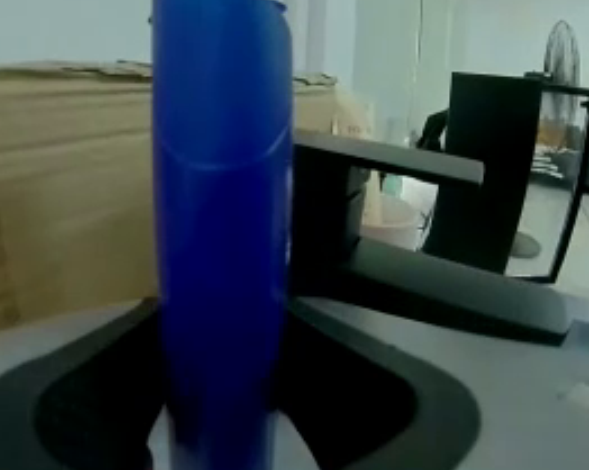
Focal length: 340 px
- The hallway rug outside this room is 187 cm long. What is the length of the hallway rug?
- 187 cm
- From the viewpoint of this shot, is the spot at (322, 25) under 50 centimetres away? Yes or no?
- yes
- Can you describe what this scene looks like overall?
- A blue cylindrical object stands upright close to the camera, between the dark parts at the bottom of the view. Behind it are a cardboard box on the left and some black and grey equipment on the right. Farther back is a pale room with a fan in it.
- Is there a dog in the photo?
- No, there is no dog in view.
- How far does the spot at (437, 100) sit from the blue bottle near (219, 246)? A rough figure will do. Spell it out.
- three hundred fifty-three centimetres
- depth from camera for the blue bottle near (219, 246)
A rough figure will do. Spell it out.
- eight centimetres
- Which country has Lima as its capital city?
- Peru
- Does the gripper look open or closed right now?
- It looks closed around the blue object, though it's hard to be certain from this view.
